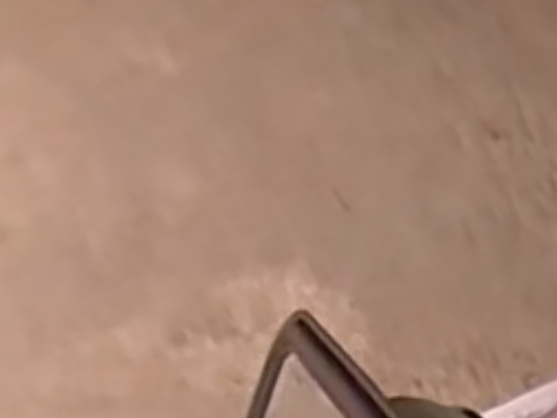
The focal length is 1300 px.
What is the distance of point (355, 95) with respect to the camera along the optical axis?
1.21m

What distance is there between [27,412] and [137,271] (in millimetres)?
160

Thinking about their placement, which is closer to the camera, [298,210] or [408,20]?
[298,210]

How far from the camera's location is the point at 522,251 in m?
1.10

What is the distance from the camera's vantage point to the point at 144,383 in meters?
1.02

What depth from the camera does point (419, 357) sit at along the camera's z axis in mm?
1027

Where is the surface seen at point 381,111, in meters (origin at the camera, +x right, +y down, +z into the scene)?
(0.096, -0.090, 1.200)

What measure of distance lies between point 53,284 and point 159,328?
9.3cm

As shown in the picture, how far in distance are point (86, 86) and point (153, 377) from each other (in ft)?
1.00

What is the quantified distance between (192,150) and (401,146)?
0.19 metres

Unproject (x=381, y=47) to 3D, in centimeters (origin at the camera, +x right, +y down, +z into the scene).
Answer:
(9.9, -15.5, 124.7)

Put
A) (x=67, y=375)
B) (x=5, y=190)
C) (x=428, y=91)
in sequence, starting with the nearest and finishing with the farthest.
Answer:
(x=67, y=375) < (x=5, y=190) < (x=428, y=91)

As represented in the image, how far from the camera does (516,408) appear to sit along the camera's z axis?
83.6cm

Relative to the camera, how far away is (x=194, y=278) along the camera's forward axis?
108.0cm

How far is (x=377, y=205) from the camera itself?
113.4cm

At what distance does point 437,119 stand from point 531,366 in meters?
0.27

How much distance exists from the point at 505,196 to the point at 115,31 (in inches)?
15.67

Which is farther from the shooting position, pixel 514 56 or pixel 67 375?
pixel 514 56

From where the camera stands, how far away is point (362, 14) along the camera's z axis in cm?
127.4

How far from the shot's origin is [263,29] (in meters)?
1.25

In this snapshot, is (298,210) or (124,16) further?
(124,16)

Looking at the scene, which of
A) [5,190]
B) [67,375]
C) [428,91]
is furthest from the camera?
[428,91]

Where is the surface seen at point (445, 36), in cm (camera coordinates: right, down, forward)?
(16.2, -16.7, 126.0)
